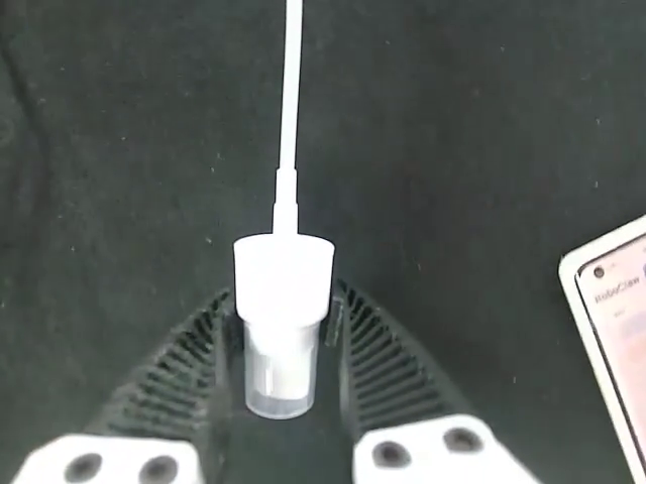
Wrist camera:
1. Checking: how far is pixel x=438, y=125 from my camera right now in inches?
about 7.0 inches
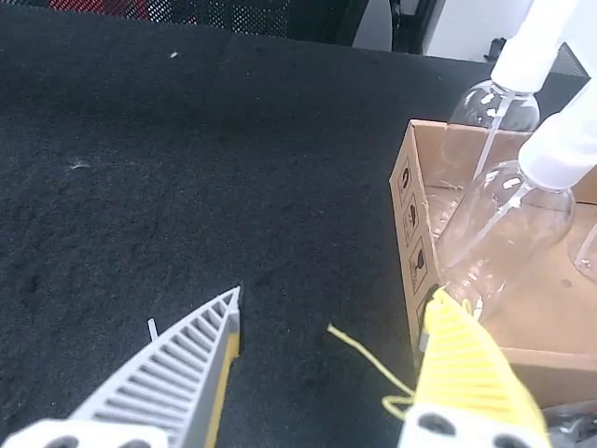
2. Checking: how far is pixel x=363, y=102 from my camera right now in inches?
about 13.8 inches
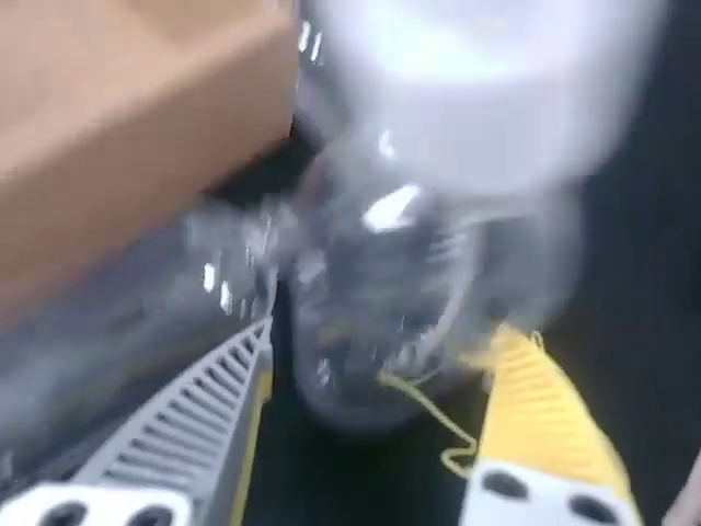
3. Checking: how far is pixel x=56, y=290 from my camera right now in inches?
about 5.9 inches
